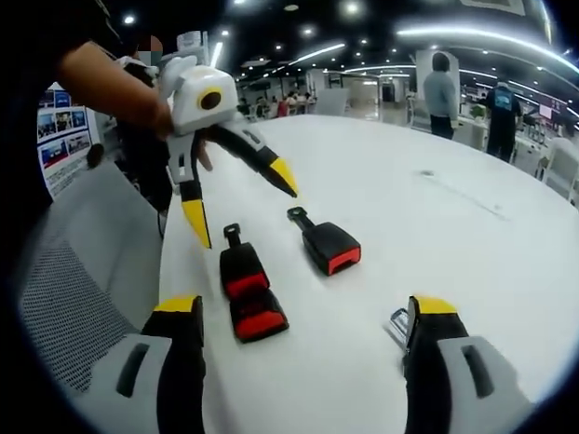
Check whether the distance from the camera to point 337,112 exceeds 190 cm. Yes or no? -> No.
Estimate the depth separation of point 134,227 relative to point 396,342. In cm, please. -> Depth-wise, point 134,227 exceeds point 396,342 by 16.0 cm.
Estimate the distance that separates point 402,360 and point 337,112. In cm, please. -> Point 337,112 lies at a distance from point 402,360 of about 168.9 cm.
depth of point 424,273
In cm, please. -> The camera sees point 424,273 at a depth of 19.0 cm.
which is deeper point 402,360 or point 402,68 -> Ranking point 402,360 and point 402,68 by depth, the farther comes out as point 402,68.
Depth reading at point 264,375? In cm, please. -> The estimated depth of point 264,375 from the camera is 13.1 cm.
how far apart point 264,375 and point 402,68
In cm, please. -> Between point 264,375 and point 402,68, the distance is 615.3 cm.
Give an estimate of the distance between point 396,342 and point 134,227. In cm, please. -> Straight-line distance, point 396,342 to point 134,227: 44.0 cm.
